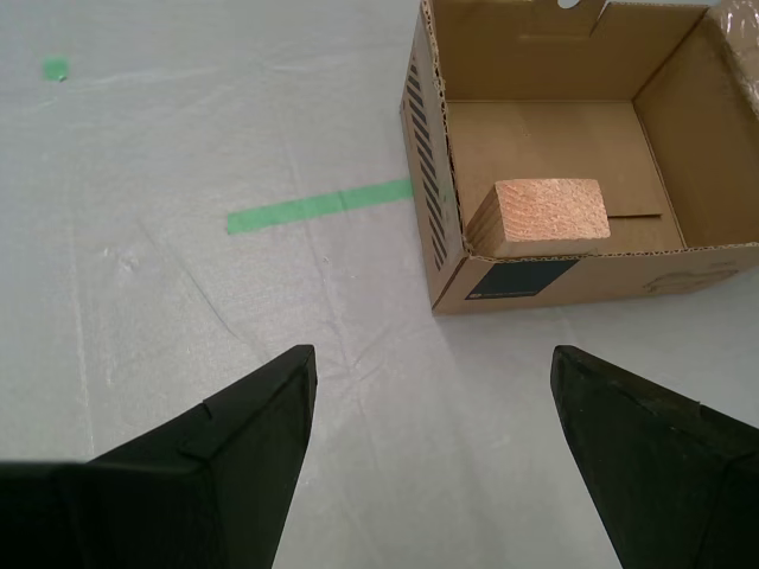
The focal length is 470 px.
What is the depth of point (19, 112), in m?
0.324
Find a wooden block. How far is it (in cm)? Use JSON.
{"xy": [554, 216], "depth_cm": 23.6}
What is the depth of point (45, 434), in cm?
26.0
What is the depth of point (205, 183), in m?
0.323
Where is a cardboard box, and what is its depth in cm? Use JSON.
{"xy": [631, 97], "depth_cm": 38.5}
